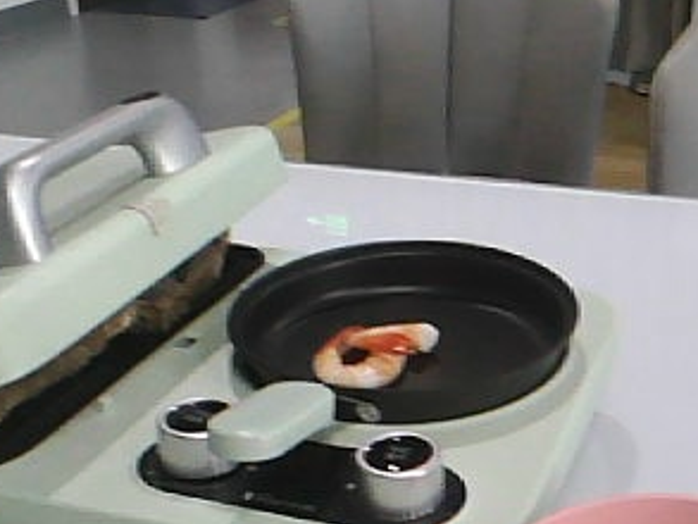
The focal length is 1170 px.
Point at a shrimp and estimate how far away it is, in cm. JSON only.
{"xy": [360, 356], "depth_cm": 55.4}
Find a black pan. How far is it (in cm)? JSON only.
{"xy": [499, 308], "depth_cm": 59.7}
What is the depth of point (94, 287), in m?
0.476
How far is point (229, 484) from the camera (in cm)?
45.0
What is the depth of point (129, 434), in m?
0.485
